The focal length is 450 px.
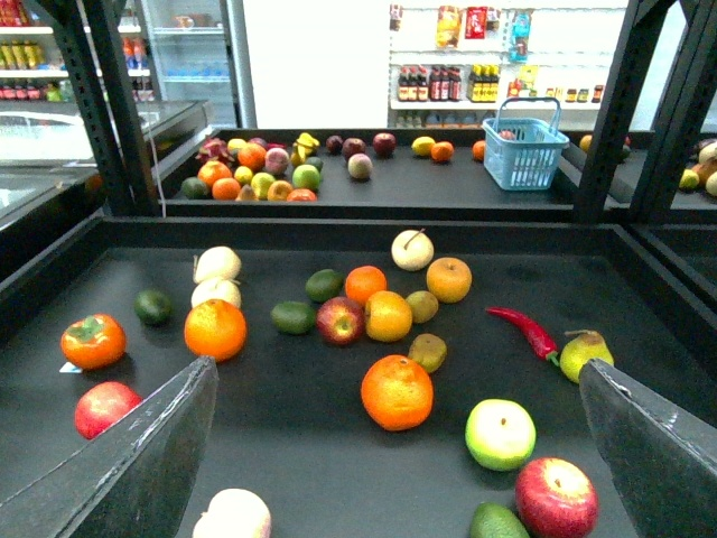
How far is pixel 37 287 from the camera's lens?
2.733ft

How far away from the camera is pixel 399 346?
2.496ft

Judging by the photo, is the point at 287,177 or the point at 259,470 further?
the point at 287,177

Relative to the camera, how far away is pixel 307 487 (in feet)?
1.767

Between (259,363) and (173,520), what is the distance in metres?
0.660

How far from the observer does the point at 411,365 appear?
60.8 centimetres

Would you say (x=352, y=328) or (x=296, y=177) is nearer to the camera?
(x=352, y=328)

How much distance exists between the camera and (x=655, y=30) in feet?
2.819

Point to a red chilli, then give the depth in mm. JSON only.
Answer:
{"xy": [523, 330], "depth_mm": 793}

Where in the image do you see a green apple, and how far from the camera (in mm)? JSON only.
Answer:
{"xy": [500, 434], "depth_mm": 540}

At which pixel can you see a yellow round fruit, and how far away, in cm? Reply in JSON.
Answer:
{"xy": [387, 314], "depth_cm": 74.7}

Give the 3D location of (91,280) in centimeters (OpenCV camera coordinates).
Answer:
(-56.6, 1.3, 93.9)

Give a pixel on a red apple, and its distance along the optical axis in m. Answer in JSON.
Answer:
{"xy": [556, 495], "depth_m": 0.466}

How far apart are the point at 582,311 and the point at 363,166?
978 mm

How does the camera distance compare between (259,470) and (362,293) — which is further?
(362,293)

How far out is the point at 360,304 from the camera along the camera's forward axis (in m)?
0.833

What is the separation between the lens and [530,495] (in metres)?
0.477

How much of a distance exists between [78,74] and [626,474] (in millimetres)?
1051

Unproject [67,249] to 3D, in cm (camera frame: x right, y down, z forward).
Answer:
(-60.2, -5.2, 91.6)

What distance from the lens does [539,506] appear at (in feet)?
1.527

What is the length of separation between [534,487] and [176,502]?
19.49 inches

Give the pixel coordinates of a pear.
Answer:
(585,355)
